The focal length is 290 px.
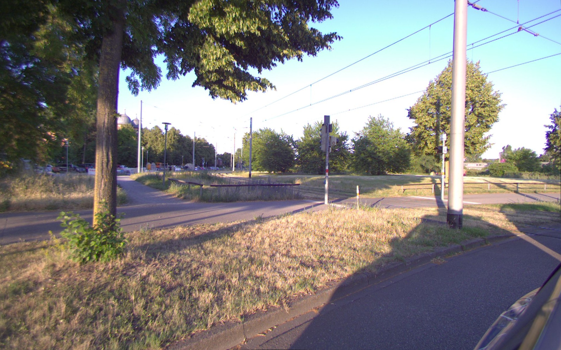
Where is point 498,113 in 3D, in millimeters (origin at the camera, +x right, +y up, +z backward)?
(14731, 3774, -19320)

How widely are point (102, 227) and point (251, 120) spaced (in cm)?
3777

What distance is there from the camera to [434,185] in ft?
75.8

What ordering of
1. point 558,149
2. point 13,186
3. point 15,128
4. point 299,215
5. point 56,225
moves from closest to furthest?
point 56,225, point 299,215, point 13,186, point 15,128, point 558,149

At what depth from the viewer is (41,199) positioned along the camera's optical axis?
865 centimetres

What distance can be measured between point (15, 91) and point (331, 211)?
17923 millimetres

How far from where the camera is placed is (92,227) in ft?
21.5

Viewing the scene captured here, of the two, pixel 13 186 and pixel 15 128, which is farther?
pixel 15 128

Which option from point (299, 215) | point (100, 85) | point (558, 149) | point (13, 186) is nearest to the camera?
point (100, 85)

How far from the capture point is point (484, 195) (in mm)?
17358

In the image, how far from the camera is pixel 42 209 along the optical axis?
852 cm

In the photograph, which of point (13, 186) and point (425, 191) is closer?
point (13, 186)

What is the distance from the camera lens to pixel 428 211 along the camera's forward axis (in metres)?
11.3

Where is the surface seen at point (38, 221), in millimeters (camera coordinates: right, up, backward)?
(-5678, -1153, -6915)

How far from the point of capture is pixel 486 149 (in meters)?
20.4

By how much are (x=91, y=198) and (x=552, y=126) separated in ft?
113

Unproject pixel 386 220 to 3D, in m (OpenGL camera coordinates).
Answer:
(2.86, -1.24, -7.58)

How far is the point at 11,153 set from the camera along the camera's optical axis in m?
15.7

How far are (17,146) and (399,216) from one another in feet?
64.9

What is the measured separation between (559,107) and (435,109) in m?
13.4

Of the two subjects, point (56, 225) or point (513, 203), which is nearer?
point (56, 225)

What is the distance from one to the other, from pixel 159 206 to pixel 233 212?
8.79 feet

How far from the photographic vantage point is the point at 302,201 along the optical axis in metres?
13.2
